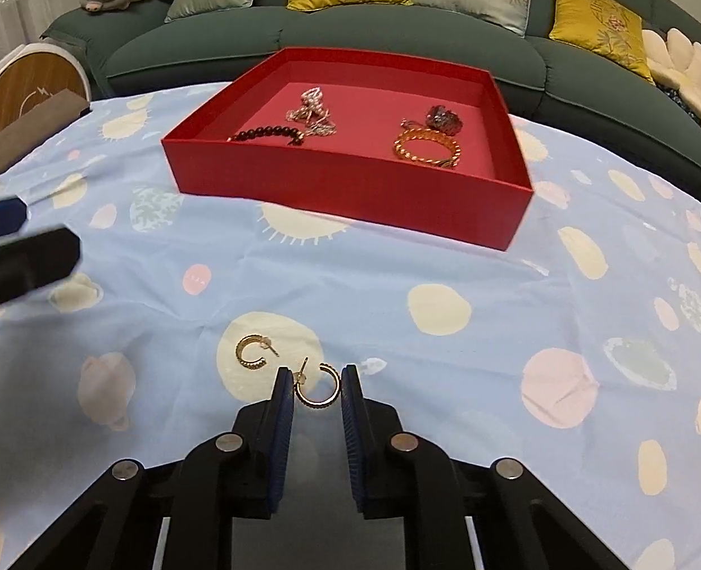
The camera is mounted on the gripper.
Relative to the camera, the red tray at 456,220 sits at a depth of 7.8 inches.
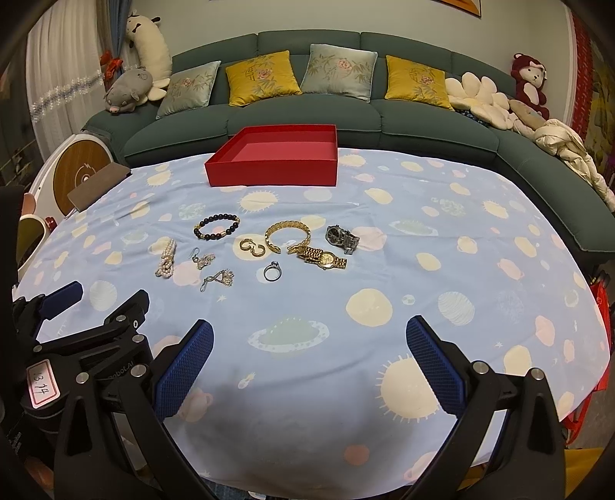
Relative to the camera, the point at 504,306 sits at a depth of 8.3 inches.
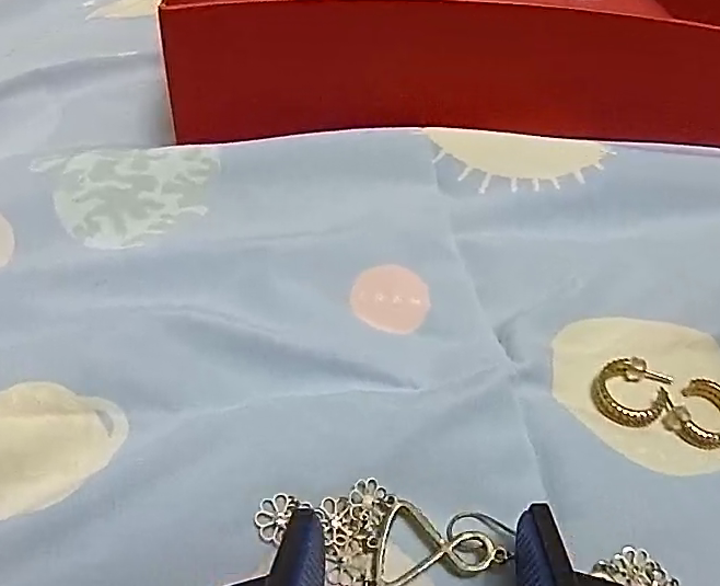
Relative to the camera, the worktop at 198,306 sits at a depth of 6.5 inches.
